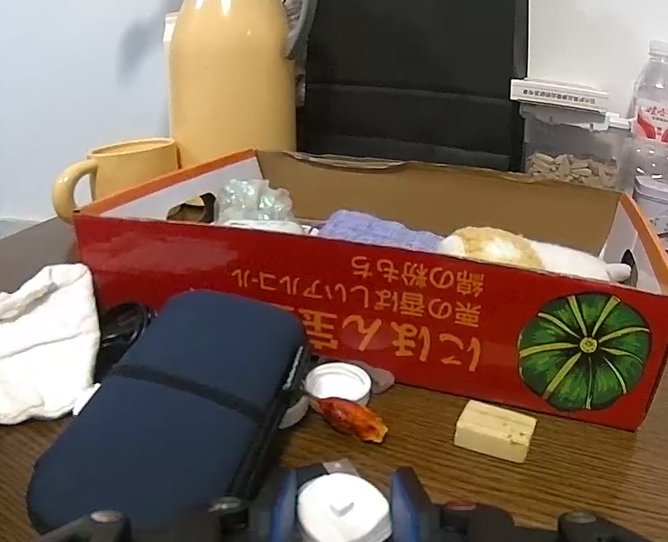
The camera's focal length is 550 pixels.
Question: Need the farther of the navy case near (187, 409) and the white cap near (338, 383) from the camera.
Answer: The white cap.

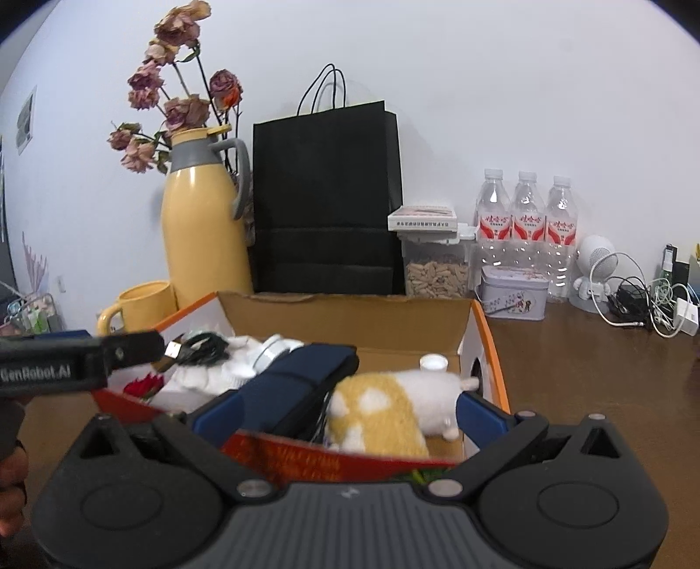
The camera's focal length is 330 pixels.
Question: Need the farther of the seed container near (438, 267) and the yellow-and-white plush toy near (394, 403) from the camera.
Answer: The seed container.

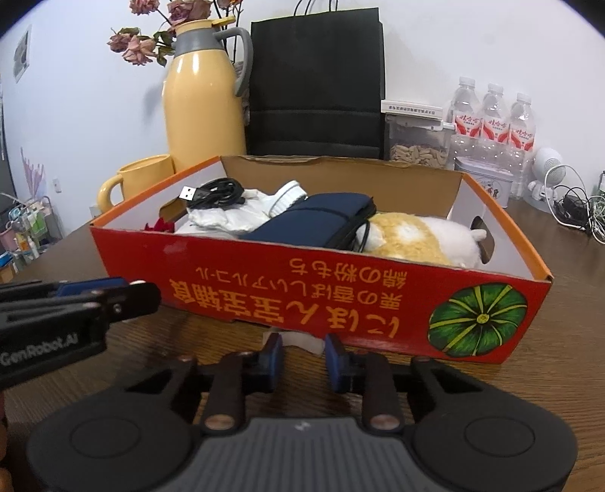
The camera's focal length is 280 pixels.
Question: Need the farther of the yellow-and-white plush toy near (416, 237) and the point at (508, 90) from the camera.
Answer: The point at (508, 90).

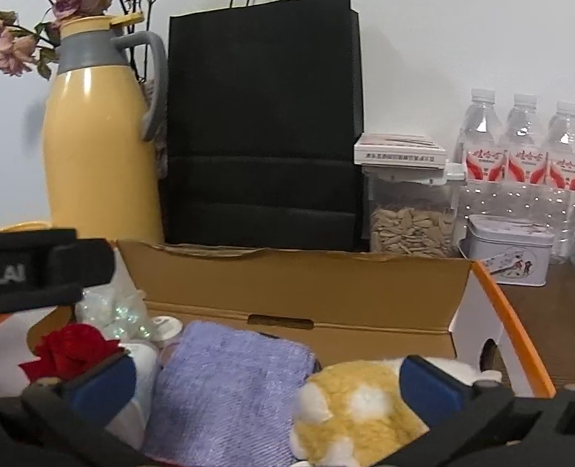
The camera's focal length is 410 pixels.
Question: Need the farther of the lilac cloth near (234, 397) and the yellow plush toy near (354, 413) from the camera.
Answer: The lilac cloth.

